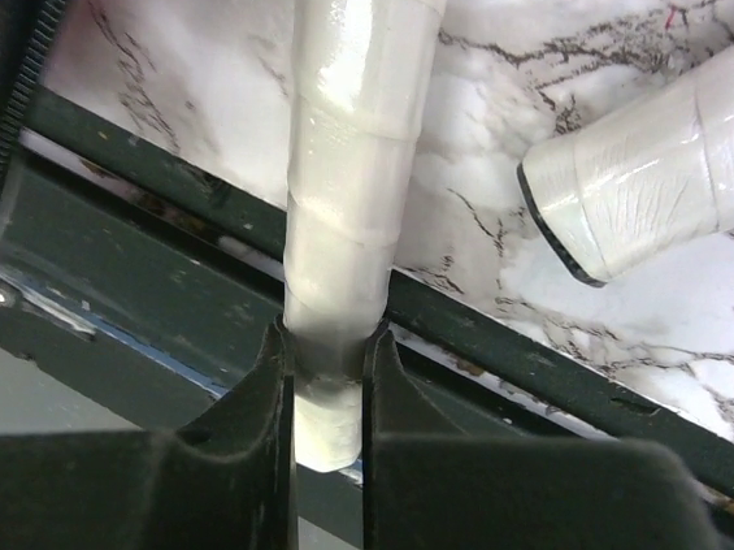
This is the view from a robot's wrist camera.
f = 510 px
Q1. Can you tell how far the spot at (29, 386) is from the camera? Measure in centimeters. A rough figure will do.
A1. Estimated at 27 centimeters.

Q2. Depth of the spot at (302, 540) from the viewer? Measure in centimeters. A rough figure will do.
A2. Around 7 centimeters.

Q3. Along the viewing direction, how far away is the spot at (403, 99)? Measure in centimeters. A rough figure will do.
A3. Depth: 10 centimeters.

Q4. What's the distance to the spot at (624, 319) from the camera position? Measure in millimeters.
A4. The camera is 128 millimeters from the spot at (624, 319).

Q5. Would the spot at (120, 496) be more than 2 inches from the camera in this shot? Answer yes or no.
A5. no

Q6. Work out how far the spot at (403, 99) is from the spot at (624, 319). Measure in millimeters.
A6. Approximately 78 millimeters.

